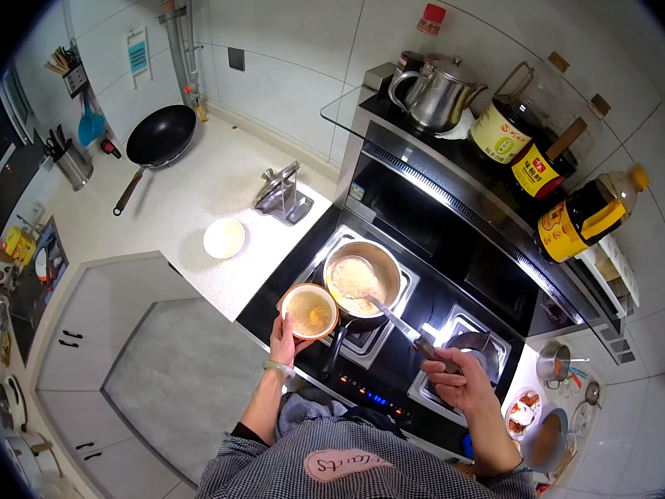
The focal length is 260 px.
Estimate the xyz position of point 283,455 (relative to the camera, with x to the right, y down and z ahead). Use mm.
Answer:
(-73, 280, 263)

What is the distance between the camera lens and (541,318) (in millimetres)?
766

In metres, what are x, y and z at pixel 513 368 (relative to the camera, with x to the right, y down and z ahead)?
(0.653, 0.425, 0.683)

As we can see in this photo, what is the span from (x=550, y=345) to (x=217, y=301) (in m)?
1.22

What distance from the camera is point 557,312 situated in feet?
2.29

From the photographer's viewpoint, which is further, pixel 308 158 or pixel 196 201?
pixel 308 158

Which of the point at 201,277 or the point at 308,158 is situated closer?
the point at 201,277

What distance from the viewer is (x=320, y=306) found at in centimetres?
56.2

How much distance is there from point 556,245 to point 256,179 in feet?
2.89

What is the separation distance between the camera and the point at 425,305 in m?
0.75

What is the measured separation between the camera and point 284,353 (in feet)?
1.52

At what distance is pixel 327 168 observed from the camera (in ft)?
2.83

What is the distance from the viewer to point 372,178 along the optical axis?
2.970 ft

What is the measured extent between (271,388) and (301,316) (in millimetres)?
179

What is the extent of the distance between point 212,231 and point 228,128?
1.843 ft

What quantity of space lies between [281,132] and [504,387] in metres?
1.24

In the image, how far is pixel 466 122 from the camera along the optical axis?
42.1cm

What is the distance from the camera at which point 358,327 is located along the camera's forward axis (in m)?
0.70

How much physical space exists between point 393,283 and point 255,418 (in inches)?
18.01

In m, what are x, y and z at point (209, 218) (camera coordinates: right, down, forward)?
(-0.403, -0.105, 0.769)
